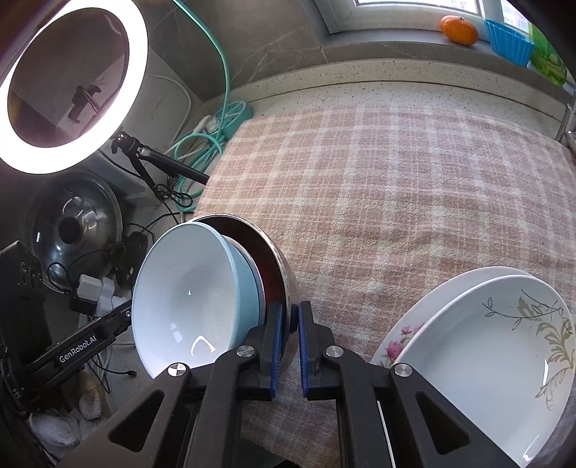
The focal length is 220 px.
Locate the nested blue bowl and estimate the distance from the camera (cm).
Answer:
(187, 292), 15.2 cm

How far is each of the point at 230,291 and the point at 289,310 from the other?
0.039 meters

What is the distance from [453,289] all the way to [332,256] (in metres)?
0.110

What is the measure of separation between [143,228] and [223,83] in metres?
0.391

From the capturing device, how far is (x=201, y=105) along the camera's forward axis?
473mm

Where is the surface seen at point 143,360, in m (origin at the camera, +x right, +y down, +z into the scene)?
(-0.103, 0.077, 0.117)

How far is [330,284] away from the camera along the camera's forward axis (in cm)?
19.0

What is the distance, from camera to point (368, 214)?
0.195 m

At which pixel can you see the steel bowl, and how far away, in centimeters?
(284, 273), 12.7 centimeters

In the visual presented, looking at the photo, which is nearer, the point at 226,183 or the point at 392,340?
the point at 392,340

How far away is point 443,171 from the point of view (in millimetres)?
175

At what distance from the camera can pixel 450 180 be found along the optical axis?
16.9 cm

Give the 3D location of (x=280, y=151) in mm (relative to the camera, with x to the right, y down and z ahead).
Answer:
(-12, -132, 276)

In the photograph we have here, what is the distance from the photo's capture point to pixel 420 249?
0.543ft

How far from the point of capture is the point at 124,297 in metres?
0.375

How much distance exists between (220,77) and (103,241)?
0.492 m

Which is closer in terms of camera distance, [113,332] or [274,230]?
[113,332]

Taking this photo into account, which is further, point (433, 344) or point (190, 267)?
point (190, 267)

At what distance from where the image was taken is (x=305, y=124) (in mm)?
283
